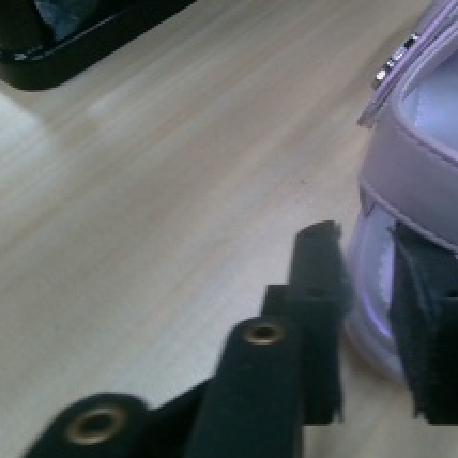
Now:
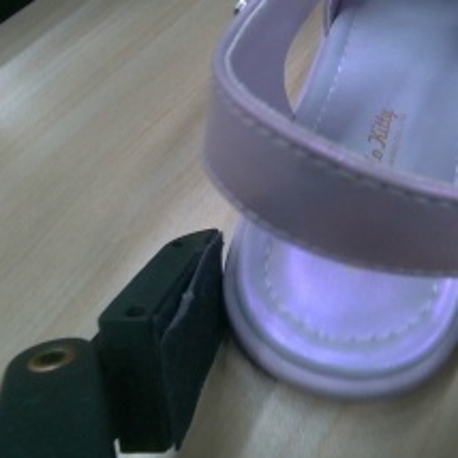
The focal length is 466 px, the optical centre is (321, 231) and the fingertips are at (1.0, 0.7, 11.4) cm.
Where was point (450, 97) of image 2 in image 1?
out of view
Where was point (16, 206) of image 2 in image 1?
[132, 202]
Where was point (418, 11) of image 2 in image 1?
out of view
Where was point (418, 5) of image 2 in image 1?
out of view
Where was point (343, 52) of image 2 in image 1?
[417, 111]
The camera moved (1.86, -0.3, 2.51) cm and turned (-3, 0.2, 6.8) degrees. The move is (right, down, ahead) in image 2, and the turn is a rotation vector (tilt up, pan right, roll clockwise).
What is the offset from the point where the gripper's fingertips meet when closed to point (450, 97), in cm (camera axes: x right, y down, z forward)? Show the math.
Match in image 1: out of view, so can't triangulate
Depth by eye ≈ 13.0 cm
Right of the camera = (x − centre x) × depth / focal length = (450 − 321) × 13.0 / 466 = 3.6 cm
Down from the camera = (y − centre y) × depth / focal length = (97 − 231) × 13.0 / 466 = -3.7 cm
From the fingertips = (right, down, depth) − fingertips = (3.6, -3.7, 13.0) − (1.0, 0.7, 11.4) = (2.6, -4.4, 1.6) cm
Between the fingers? no
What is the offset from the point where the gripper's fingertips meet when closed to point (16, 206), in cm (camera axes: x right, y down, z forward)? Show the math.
Match in image 1: (132, 202)
Lens distortion: small
Without the rotation = (132, 202) rotated by (3, -0.2, -6.8) degrees = (126, 200)
Shift in x = 126 − 16 = 110 px
Pixels from centre = 126 − 321 = -195 px
Depth = (focal length × move right − pixels from centre × move ahead) / shift = (466 × 1.86 − (-195) × 2.51) / 110 = (866.76 − (-489.45)) / 110 = 1356.21 / 110 = 12.3 cm
Right of the camera = (x − centre x) × depth / focal length = (16 − 321) × 12.3 / 466 = -8.1 cm
Down from the camera = (y − centre y) × depth / focal length = (206 − 231) × 12.3 / 466 = -0.7 cm
From the fingertips = (right, down, depth) − fingertips = (-8.1, -0.7, 12.3) − (1.0, 0.7, 11.4) = (-9.1, -1.4, 0.9) cm
Between the fingers? no
